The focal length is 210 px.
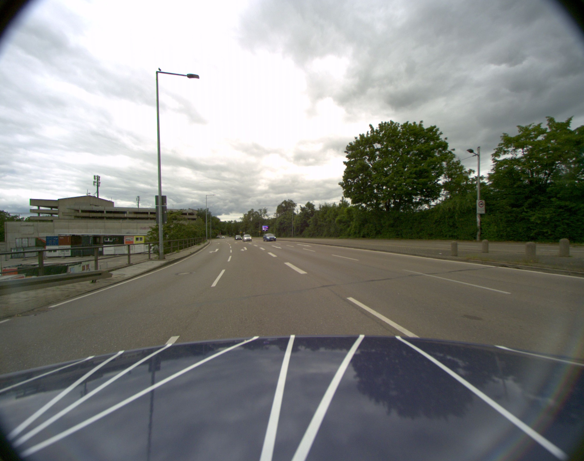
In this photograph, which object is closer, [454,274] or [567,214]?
[454,274]

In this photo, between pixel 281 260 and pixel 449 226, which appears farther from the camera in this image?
pixel 449 226

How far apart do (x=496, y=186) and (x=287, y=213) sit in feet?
165

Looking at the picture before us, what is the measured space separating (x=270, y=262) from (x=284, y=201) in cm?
6307

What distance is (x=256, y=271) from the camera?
354 inches

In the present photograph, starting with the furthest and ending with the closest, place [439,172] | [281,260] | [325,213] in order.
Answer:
[325,213]
[439,172]
[281,260]

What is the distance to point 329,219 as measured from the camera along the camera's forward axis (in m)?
41.9

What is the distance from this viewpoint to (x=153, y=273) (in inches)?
376

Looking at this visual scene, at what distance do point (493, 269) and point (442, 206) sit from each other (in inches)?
614

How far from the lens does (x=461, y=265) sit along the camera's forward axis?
8621 mm

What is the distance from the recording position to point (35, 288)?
16.8 feet

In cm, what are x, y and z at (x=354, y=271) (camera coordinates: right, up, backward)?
(244, -154, -816)

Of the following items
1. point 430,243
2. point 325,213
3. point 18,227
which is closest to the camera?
point 430,243

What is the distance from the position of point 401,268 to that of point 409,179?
17820mm

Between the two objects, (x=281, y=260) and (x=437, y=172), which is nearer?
(x=281, y=260)

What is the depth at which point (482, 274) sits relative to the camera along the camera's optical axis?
6.84 m

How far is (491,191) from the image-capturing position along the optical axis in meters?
19.0

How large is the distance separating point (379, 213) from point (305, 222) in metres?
28.6

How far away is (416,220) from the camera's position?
24584 millimetres

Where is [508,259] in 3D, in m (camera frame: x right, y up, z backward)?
(9.32, -1.17, -8.86)

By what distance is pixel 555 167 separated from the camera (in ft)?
53.5

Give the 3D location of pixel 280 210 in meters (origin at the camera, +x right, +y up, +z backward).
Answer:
(-4.35, 7.65, -71.70)

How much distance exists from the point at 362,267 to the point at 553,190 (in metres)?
16.8
